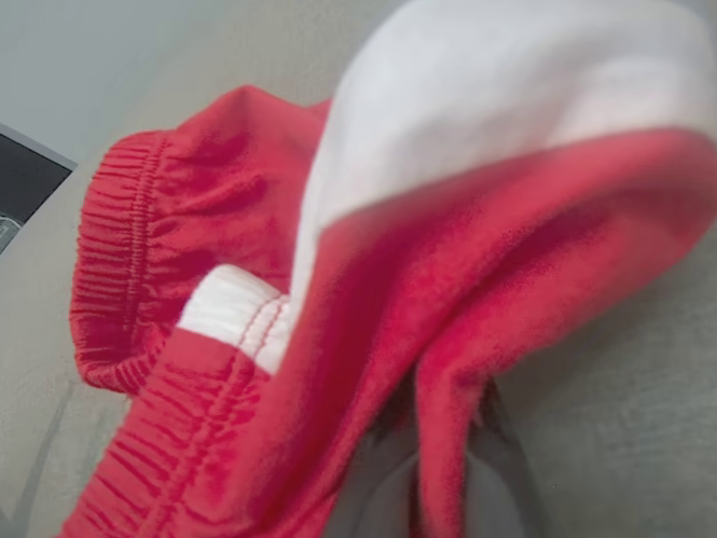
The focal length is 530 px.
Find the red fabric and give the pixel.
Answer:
(410,239)

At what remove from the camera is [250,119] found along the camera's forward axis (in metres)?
0.151

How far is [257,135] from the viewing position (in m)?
0.150

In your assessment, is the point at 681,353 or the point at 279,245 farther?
the point at 279,245

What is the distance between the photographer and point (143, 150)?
0.157 m

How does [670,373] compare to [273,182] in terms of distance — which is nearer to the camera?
[670,373]

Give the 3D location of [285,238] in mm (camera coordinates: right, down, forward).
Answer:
(-19, -8, 145)

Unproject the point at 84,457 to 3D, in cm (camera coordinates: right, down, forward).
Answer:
(-12.7, 8.8, 26.2)

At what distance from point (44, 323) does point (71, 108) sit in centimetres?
52.4

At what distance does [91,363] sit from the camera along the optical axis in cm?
15.4

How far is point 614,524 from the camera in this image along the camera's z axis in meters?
0.099

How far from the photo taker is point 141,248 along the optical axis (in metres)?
0.152

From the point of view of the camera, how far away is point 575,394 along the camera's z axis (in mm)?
113

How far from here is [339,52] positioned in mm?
250

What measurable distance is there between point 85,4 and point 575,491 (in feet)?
2.564

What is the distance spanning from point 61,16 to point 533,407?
787mm

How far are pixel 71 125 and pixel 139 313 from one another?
0.810 m

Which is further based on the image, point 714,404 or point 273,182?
point 273,182
